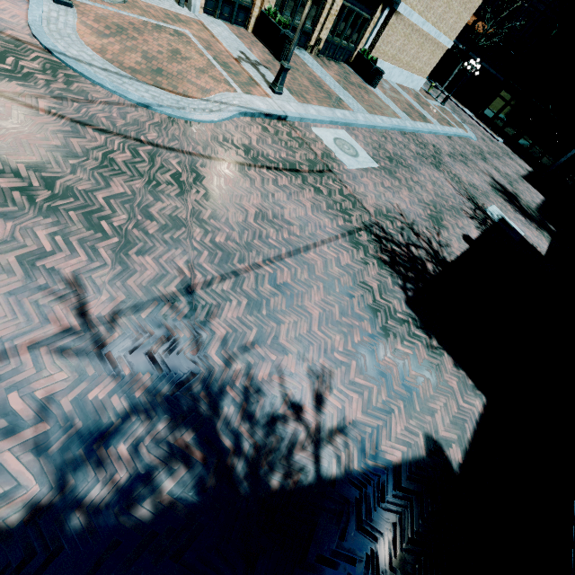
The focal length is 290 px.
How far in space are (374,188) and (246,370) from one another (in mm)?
7652

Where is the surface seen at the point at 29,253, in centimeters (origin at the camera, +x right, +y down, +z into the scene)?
(-321, -42, 357)

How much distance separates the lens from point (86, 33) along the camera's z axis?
6.74 m

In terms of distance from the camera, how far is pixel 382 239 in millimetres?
7672

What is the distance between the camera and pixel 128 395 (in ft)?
10.5

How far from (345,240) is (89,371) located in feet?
18.1

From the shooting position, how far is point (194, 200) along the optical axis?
211 inches

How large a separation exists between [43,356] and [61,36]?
24.0 ft

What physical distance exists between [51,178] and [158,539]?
4881 millimetres

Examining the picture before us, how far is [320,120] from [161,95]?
5593 mm

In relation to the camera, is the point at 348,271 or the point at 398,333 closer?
the point at 398,333

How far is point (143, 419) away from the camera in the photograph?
3146mm

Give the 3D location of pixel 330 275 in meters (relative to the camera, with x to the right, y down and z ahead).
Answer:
(0.87, -0.25, 5.89)

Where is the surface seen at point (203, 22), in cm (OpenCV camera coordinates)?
(-303, -954, 1037)

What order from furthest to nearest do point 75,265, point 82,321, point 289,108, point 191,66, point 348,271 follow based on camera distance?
point 289,108, point 191,66, point 348,271, point 75,265, point 82,321

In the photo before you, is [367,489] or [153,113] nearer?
[367,489]

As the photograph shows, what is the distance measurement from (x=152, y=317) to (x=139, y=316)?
15cm

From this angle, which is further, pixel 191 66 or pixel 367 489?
pixel 191 66

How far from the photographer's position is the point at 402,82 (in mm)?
21938

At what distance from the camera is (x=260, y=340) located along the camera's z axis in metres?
4.34

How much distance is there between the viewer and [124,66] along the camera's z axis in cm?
674

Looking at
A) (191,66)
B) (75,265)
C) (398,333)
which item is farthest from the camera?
(191,66)

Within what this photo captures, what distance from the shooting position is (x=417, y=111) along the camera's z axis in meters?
19.0
